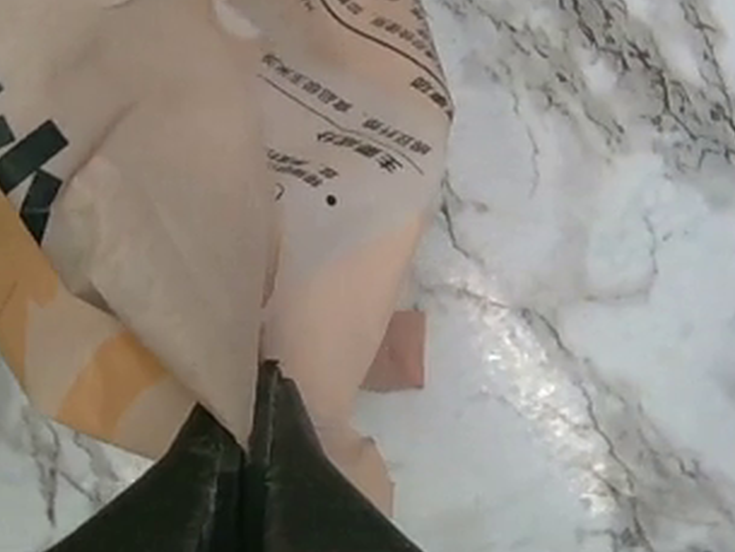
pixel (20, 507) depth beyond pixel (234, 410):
5.7in.
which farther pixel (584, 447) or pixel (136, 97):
Pixel (584, 447).
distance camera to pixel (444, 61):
10.6in.
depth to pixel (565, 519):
10.9in.
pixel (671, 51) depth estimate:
10.7in.
